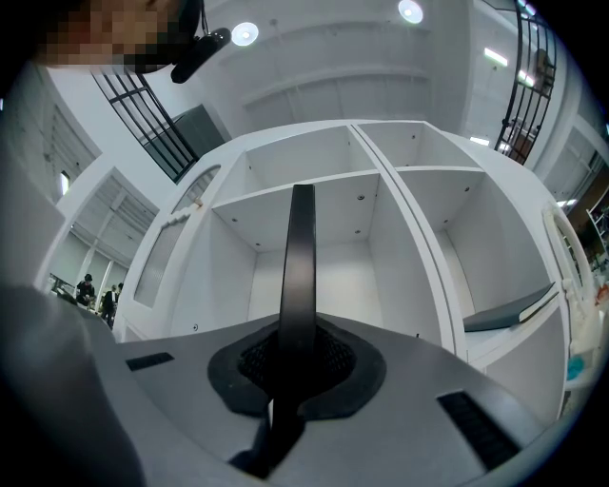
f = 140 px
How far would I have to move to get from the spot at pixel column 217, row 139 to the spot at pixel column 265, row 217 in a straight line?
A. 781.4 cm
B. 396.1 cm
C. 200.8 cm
B

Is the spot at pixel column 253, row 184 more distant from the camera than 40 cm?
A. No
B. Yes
B

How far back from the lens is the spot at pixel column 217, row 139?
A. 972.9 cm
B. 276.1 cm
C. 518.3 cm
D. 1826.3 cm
B

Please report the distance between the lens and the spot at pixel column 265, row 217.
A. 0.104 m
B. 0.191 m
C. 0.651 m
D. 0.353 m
D

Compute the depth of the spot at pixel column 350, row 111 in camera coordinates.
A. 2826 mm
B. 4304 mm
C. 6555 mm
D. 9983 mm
A

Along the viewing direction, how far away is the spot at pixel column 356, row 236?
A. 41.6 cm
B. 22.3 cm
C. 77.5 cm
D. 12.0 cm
A

